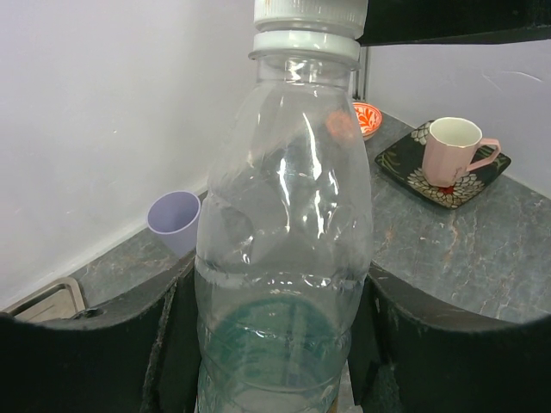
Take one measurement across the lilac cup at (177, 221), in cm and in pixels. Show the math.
Actual span ≈ 8.4 cm
Edge pixels: (160, 239), (199, 200)
Apparent span = sqrt((199 - 160)^2 + (239 - 200)^2) = 55 px
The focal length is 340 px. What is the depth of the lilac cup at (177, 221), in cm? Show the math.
Depth = focal length * actual span / apparent span = 340 * 8.4 / 55 = 51.9 cm
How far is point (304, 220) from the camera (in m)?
0.086
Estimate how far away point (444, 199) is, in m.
0.614
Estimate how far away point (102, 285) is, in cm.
60.8
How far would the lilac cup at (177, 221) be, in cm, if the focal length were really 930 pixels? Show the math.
Depth = focal length * actual span / apparent span = 930 * 8.4 / 55 = 142.0 cm
